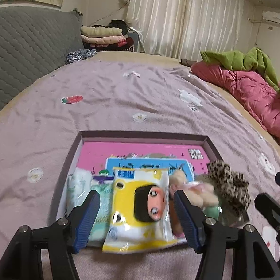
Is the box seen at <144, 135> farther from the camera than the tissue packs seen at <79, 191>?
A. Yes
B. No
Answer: A
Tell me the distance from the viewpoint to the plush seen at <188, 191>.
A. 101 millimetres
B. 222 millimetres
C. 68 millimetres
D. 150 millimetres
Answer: D
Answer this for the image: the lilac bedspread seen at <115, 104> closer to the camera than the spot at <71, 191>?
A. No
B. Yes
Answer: A
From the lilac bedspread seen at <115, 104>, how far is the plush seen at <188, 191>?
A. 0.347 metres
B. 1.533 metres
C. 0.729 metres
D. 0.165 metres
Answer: A
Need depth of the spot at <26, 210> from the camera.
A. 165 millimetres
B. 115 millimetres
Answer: A
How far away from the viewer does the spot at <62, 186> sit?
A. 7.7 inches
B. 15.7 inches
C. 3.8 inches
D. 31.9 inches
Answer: A
